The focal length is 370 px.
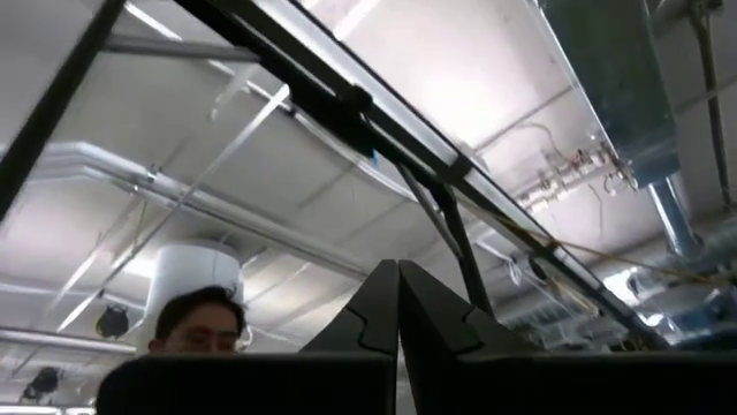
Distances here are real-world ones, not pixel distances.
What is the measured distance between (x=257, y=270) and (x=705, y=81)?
10.495 feet

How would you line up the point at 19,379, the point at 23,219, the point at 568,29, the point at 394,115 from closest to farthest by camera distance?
1. the point at 394,115
2. the point at 568,29
3. the point at 23,219
4. the point at 19,379

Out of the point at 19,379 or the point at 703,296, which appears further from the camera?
the point at 703,296

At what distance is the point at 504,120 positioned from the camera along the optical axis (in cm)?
219.2

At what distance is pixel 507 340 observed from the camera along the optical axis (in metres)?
0.062

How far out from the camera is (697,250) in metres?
3.640

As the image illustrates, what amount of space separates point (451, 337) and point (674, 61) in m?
2.806

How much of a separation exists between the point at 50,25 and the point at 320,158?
1.251m

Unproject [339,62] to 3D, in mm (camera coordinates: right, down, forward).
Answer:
(-60, -333, 831)

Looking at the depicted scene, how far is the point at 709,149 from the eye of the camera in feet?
8.838

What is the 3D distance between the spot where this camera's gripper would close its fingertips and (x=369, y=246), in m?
2.798

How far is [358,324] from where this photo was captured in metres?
0.067

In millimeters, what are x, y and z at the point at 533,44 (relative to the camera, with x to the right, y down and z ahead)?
(831, -828, 1829)

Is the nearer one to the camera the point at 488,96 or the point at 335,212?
the point at 488,96

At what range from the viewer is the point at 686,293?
417.3 centimetres

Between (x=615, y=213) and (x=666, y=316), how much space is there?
2.048 metres

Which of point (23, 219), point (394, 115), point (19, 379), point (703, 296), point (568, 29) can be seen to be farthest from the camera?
point (703, 296)

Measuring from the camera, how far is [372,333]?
0.210 feet

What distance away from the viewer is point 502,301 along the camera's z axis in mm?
4482

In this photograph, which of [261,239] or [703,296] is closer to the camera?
[261,239]

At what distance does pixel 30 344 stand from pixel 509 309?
4530 millimetres

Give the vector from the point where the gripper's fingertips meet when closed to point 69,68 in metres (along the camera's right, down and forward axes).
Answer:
(-0.295, -0.156, 0.244)

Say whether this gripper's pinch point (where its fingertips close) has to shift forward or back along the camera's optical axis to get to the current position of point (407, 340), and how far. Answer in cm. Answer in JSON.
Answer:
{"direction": "back", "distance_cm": 2.0}

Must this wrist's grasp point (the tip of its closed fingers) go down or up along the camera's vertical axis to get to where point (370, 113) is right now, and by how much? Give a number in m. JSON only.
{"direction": "up", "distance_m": 0.248}

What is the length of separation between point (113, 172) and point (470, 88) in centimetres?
185.1

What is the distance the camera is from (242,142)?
1.801 meters

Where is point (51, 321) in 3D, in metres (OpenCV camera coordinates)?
(-2.282, 0.791, 2.671)
